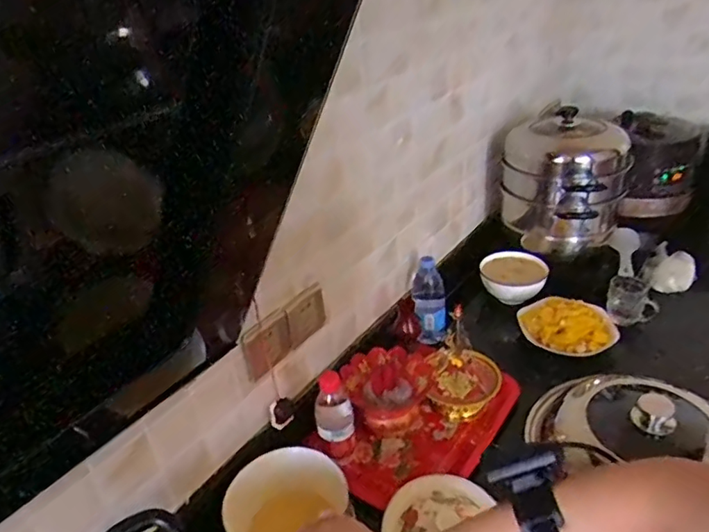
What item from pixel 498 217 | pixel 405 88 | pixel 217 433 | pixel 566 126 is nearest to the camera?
pixel 217 433

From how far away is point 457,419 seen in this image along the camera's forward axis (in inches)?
39.57

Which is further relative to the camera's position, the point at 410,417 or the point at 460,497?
the point at 410,417

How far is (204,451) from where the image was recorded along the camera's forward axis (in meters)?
0.79

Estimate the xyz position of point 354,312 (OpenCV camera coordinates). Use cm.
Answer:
(0.0, 8.9, 103.1)

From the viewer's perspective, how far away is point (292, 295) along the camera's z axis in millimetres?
859

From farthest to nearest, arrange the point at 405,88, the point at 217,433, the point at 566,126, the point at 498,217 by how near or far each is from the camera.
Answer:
the point at 498,217 > the point at 566,126 > the point at 405,88 > the point at 217,433

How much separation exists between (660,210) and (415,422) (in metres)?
1.01

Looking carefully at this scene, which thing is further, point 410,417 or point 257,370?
point 410,417

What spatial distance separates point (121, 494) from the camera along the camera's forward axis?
2.224ft

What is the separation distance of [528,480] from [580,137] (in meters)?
1.02

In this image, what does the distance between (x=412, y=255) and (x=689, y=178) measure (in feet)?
3.04

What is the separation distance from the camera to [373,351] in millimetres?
1008

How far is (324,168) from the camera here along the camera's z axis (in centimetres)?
87.9

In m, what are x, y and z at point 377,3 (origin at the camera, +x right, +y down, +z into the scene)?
(0.038, -0.431, 0.896)

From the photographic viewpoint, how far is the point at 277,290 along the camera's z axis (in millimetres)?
821

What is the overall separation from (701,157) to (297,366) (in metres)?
1.23

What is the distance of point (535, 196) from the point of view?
1.29 m

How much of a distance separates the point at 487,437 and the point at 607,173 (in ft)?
2.13

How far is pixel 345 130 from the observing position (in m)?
0.90

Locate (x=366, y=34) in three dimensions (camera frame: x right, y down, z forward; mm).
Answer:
(20, -395, 931)

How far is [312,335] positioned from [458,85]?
0.61 m

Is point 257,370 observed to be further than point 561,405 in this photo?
No
